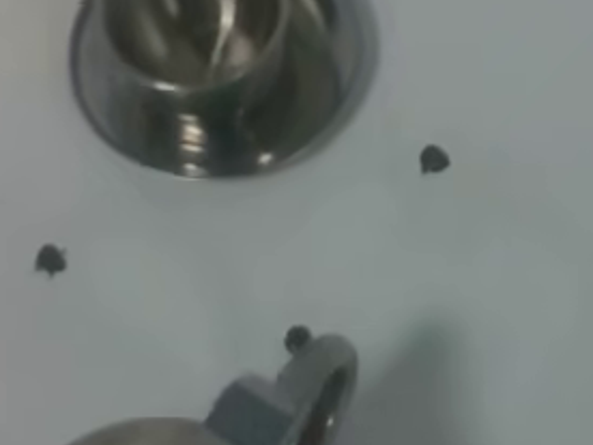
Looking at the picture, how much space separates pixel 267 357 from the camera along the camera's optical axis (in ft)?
1.270

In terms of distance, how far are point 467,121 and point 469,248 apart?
1.68 inches

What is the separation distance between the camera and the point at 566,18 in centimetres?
41.9

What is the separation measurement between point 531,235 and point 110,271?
5.07 inches

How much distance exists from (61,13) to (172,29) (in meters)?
0.053

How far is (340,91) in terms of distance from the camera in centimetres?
41.4

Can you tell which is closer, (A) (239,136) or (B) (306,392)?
(B) (306,392)

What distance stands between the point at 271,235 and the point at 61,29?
103 mm

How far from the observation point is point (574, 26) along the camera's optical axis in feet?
1.369

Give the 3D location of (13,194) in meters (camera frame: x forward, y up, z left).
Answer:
(0.415, 0.009, 0.088)

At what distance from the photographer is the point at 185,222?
40.6cm

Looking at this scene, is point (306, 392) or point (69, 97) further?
point (69, 97)

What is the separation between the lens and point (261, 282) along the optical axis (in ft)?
1.299

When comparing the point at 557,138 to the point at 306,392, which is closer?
the point at 306,392

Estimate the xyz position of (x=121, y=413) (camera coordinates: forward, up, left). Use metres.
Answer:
(0.386, -0.056, 0.051)

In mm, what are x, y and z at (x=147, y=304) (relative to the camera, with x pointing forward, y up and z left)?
(397, -25, 45)

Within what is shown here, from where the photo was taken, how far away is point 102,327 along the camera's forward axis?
0.396m

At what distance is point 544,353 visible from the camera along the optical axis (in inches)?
14.87

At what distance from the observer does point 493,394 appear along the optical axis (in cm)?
37.5

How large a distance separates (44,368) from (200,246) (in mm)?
59

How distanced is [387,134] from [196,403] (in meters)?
0.103
